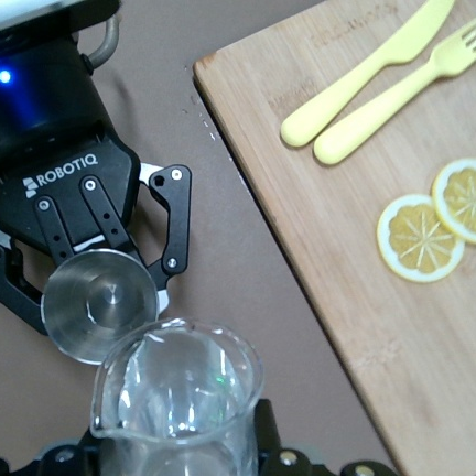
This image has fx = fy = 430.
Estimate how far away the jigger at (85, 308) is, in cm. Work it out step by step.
Physical size ≈ 5.1 cm
Endpoints: (50, 337), (142, 264)
Apparent size = √((142 - 50)² + (337 - 264)²) = 117 px
Depth = focal length · physical size / apparent size = 430 · 5.1 / 117 = 18.7 cm
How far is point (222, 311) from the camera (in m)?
0.294
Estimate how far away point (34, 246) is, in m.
0.207
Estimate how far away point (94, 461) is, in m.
0.120
